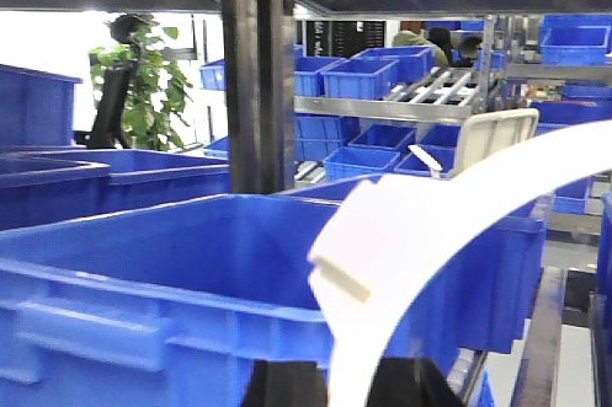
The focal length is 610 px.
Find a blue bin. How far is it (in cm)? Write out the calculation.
Pixel: (19, 106)
Edge pixels: (9, 145), (18, 68)
Apparent span = √((18 − 9)² + (145 − 68)²) = 78 px
Actual span ≈ 13.8 cm
Distance from the camera = focal length × actual span / apparent span = 610 × 13.8 / 78 = 107.9 cm
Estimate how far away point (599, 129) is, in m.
0.10
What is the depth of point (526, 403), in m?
0.59
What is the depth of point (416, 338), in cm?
50.3
